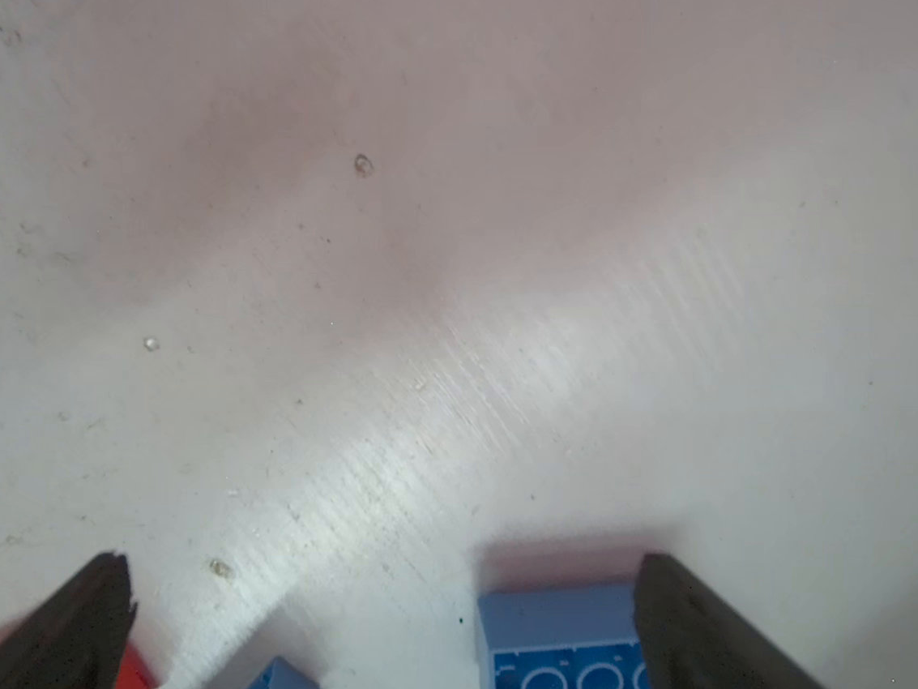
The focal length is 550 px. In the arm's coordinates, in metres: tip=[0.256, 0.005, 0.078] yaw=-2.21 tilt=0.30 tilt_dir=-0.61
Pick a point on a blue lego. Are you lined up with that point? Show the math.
Blue lego: at (561, 661)
Going straight down, the gripper lands at: (376, 411)
Offset right in the image ≈ 0.053 m
Offset up in the image ≈ -0.063 m
Image right, in the arm's axes = (cos(yaw), sin(yaw)) = (cos(-2.21), sin(-2.21)) = (-0.597, -0.803)
Image up, in the arm's axes = (-sin(yaw), cos(yaw)) = (0.803, -0.597)
Move = offset right × image right + offset up × image up = 0.053 × (-0.597, -0.803) + (-0.063) × (0.803, -0.597) = (-0.082, -0.005) m
Goal = tip + move = (0.256, 0.005) + (-0.082, -0.005) = (0.174, 0.000) m
Length of the move = √((-0.082)² + (-0.005)²) = 0.082 m
Lined up (within 0.02 m)? 0.082 ≥ 0.02, so no
